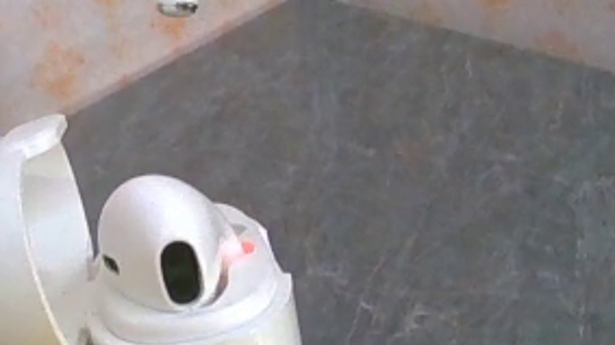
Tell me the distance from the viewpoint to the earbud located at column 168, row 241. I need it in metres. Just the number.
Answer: 0.076
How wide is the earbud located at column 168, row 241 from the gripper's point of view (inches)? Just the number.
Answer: 0.5
